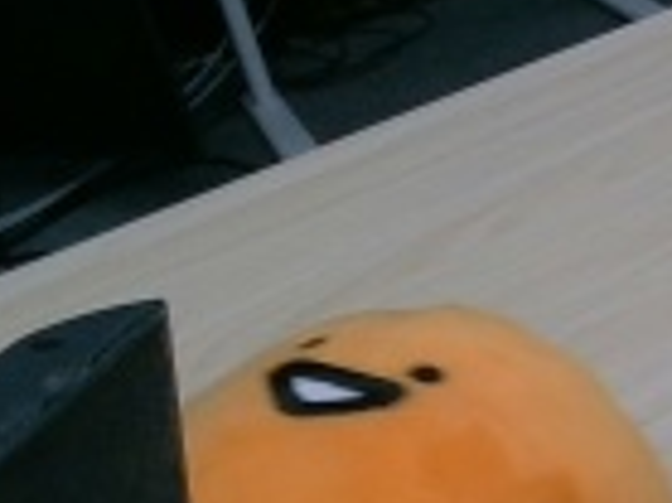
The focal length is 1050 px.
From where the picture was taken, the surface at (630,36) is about 49.6 cm away.
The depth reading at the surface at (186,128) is 182.1 cm.
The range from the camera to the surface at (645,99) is 44.4 cm.
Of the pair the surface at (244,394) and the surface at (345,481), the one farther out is the surface at (244,394).
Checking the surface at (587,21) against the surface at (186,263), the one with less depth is the surface at (186,263).
